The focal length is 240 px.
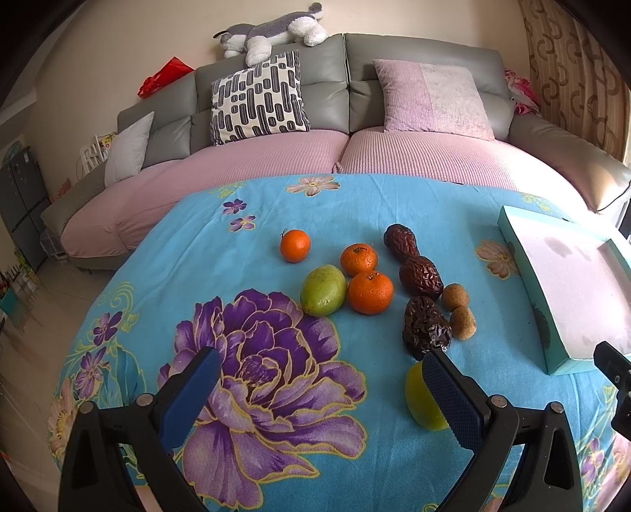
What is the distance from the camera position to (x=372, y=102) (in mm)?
759

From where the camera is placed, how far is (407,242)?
23.7cm

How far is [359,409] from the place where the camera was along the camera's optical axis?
14.7cm

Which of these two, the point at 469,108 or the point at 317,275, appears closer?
the point at 317,275

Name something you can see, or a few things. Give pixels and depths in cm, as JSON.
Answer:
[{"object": "fleecy blue floral cloth", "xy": [355, 205], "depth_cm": 33.3}, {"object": "green mango-shaped fruit", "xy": [323, 290], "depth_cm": 19.4}, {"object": "smooth yellow-green oval fruit", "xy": [420, 402], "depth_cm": 12.6}]

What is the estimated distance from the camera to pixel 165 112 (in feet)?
2.96

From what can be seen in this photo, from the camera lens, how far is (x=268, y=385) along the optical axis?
16.5 centimetres

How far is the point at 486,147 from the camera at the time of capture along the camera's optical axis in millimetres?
495

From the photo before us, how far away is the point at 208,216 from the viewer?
35.7 cm

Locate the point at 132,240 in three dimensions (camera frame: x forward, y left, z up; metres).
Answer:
(0.650, 0.651, 0.132)

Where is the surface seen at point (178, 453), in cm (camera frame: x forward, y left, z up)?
(12.4, 10.7, -13.3)

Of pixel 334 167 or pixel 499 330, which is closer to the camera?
pixel 499 330

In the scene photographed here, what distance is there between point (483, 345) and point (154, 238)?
18.25 inches

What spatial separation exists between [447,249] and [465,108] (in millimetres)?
705

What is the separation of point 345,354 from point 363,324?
31 mm

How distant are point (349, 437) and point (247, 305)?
0.15 meters

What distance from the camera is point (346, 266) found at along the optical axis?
0.24m

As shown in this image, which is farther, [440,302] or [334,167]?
[334,167]
